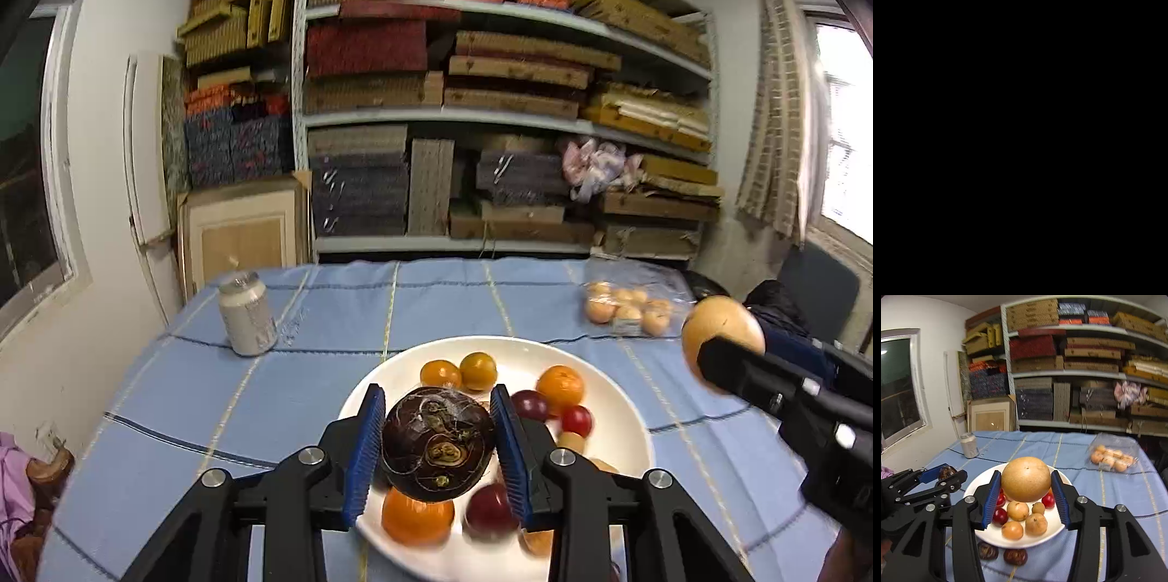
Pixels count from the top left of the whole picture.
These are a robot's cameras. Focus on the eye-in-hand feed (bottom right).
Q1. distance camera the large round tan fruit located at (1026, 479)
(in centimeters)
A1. 11

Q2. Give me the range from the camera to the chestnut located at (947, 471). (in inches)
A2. 7

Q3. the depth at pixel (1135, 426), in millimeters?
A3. 978

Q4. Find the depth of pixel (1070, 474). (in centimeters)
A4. 38

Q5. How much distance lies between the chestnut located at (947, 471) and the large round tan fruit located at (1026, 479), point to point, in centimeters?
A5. 14

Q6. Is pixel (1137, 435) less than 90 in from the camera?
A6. yes

